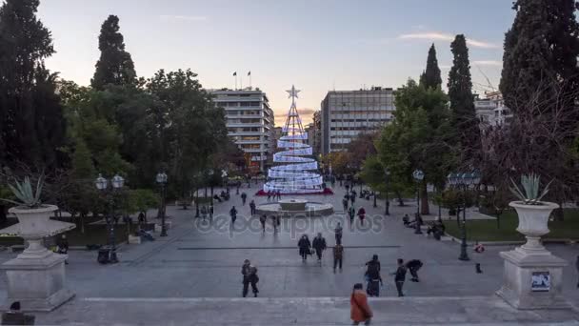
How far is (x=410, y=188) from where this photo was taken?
39.4 meters

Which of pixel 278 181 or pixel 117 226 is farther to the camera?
pixel 278 181

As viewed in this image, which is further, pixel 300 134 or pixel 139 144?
pixel 300 134

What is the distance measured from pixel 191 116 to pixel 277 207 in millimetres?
11642

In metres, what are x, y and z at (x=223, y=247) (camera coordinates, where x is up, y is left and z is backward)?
(-4.38, 3.44, -26.16)

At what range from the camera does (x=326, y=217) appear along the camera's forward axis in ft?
128

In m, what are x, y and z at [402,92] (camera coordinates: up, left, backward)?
(5.48, -8.84, -39.44)

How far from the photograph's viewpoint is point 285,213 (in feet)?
131

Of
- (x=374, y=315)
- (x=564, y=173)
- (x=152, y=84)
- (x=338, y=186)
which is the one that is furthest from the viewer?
(x=338, y=186)

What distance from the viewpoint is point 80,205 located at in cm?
2789

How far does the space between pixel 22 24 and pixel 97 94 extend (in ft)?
21.3

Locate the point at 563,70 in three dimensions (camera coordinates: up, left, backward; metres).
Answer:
(5.72, -16.85, -31.00)

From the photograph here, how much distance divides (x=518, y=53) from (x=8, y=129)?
3192 centimetres

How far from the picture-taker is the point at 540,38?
2998 cm

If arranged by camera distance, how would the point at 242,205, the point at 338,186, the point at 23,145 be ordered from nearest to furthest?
the point at 23,145 < the point at 242,205 < the point at 338,186

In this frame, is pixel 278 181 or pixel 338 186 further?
pixel 338 186

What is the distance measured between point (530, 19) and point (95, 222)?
106 feet

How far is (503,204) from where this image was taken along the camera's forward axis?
25.9m

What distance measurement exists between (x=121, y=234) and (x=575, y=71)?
29.6 meters

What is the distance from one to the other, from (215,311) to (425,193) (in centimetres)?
3020

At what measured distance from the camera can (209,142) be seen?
3759 cm

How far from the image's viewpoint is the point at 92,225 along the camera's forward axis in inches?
1388

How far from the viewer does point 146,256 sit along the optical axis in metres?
24.2
